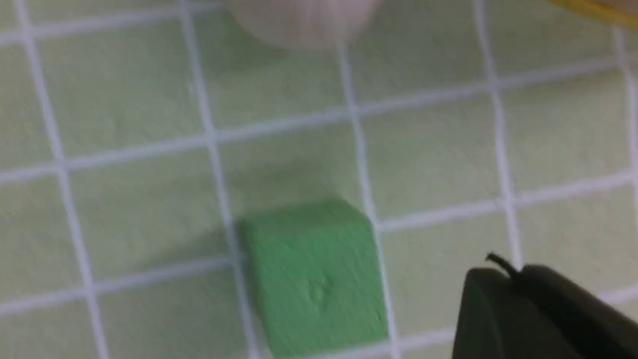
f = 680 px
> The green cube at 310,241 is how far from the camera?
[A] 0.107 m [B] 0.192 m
B
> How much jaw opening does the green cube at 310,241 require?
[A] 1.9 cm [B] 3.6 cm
B
